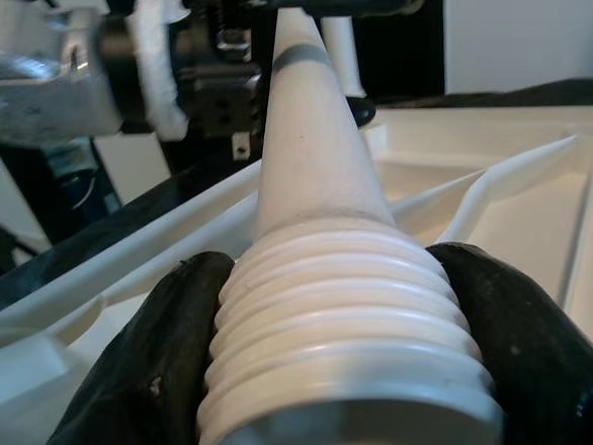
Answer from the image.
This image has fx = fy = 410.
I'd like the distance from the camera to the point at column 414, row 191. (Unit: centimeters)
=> About 34.2 centimeters
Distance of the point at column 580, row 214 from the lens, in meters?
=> About 0.247 meters
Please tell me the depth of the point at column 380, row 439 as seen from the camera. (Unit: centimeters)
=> About 6.1 centimeters
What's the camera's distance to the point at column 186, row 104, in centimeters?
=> About 19.4 centimeters
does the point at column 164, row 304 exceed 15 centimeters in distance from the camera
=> No
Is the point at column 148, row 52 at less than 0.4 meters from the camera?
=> Yes
